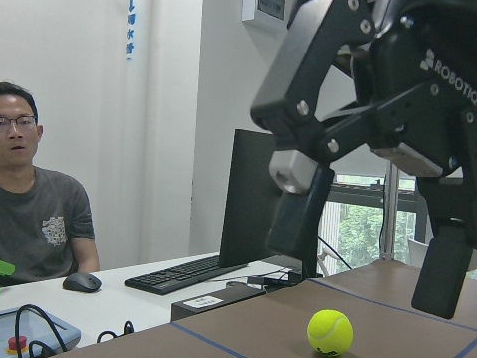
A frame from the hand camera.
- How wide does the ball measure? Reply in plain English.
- The real width of the ball is roughly 0.066 m.
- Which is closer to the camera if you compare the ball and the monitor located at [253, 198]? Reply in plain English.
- Comparing the ball with the monitor located at [253, 198], the nearer to the camera is the ball.
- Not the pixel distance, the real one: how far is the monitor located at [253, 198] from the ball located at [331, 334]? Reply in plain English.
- Measured point to point, the monitor located at [253, 198] and the ball located at [331, 334] are 0.494 m apart.
